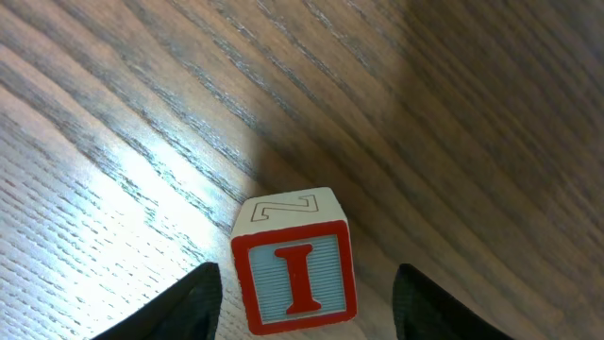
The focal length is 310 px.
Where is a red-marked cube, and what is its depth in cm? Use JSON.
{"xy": [290, 236], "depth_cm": 7.7}
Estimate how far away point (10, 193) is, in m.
0.099
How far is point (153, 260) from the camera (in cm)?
10.8
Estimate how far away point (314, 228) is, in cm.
7.7
